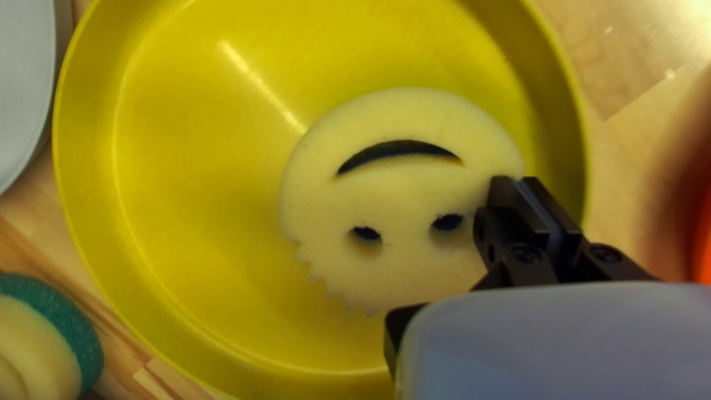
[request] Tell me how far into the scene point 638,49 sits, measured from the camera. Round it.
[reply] Somewhere near 16 cm.
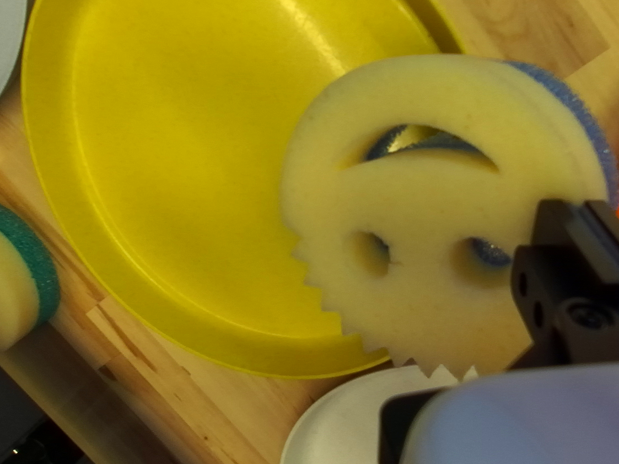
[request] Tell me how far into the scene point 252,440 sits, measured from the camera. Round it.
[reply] Somewhere near 41 cm.
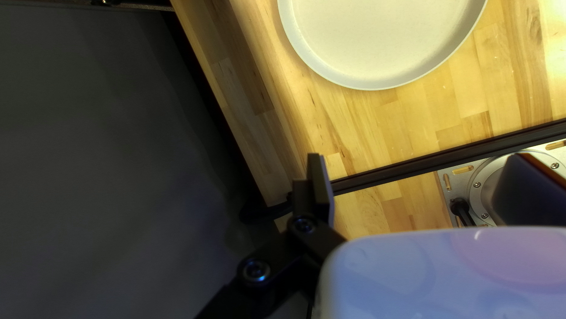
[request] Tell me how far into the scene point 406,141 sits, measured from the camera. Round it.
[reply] Somewhere near 47 cm.
